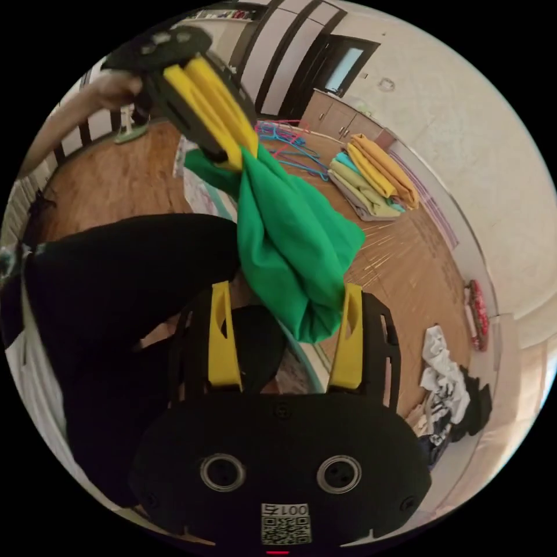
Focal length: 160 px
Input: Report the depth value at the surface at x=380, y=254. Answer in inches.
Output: 17.0
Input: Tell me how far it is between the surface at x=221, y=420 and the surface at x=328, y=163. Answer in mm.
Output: 778
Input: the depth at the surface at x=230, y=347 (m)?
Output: 0.070
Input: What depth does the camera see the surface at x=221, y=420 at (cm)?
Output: 4.0
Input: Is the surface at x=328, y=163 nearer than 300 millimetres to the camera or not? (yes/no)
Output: no
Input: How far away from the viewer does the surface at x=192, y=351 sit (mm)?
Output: 67
